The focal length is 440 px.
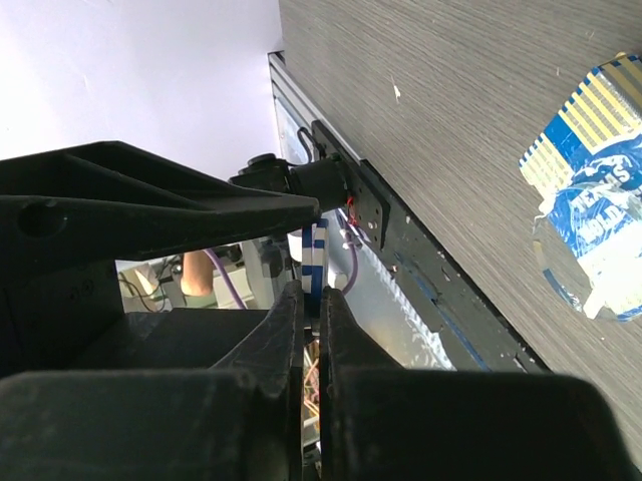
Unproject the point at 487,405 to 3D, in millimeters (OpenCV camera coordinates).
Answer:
(12, 12, 32)

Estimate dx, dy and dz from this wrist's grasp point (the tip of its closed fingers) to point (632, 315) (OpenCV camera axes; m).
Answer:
(0.135, 0.015, 0.032)

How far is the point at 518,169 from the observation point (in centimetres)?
25.8

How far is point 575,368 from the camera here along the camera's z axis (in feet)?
0.866

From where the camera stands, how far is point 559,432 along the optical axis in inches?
1.21

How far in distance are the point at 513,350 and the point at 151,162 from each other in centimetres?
28.5

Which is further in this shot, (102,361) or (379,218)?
(379,218)

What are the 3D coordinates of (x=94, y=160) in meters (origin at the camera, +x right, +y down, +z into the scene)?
(-0.074, -0.026, 0.142)

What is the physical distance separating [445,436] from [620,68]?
0.633 feet

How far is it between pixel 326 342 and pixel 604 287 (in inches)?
6.25

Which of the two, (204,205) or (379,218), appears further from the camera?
(379,218)

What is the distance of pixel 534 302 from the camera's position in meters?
0.281

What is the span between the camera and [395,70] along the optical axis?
1.161ft

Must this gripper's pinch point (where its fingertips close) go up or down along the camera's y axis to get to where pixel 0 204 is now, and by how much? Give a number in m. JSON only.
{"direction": "up", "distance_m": 0.025}

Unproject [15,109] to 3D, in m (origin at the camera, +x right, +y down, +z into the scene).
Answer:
(-0.436, -0.187, 0.616)

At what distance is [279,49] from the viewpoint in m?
0.711

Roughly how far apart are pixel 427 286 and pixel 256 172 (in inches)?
8.33

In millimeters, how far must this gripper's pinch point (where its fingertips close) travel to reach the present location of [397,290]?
354

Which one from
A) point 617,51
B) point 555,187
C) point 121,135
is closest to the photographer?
point 617,51

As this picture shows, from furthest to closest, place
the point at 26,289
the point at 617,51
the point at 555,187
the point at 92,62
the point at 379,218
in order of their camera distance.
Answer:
the point at 92,62 > the point at 379,218 > the point at 555,187 > the point at 617,51 > the point at 26,289

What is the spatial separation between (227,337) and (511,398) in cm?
12.5

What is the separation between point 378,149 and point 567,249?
0.257m

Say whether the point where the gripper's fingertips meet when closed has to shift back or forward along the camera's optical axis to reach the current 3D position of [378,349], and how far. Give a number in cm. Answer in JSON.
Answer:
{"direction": "back", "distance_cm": 6.2}

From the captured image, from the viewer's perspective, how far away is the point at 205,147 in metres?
0.775

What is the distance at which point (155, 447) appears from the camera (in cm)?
3.0

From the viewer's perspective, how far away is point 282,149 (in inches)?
32.53

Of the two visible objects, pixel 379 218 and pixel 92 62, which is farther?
pixel 92 62
